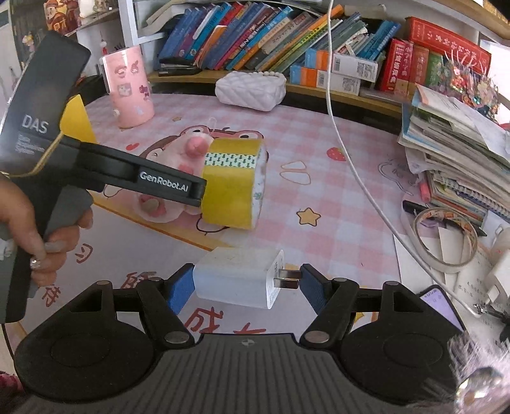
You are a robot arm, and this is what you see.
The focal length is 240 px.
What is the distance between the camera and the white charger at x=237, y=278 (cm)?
12 cm
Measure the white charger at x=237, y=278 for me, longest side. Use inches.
2 in
